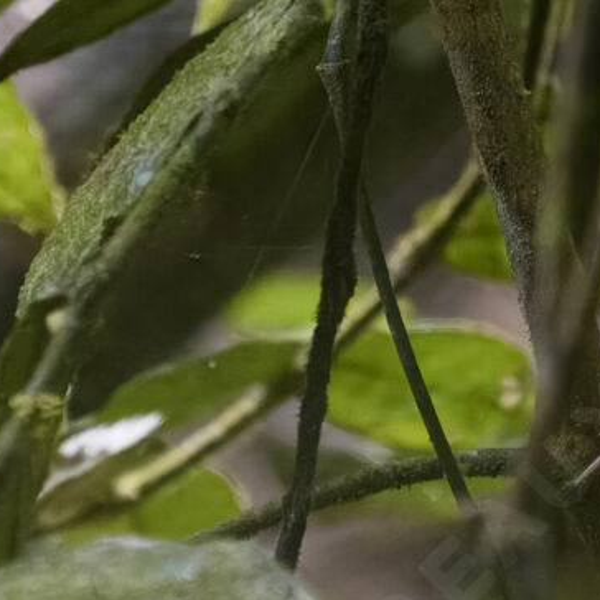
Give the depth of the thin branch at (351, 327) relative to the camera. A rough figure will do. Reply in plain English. About 38 cm from the camera.
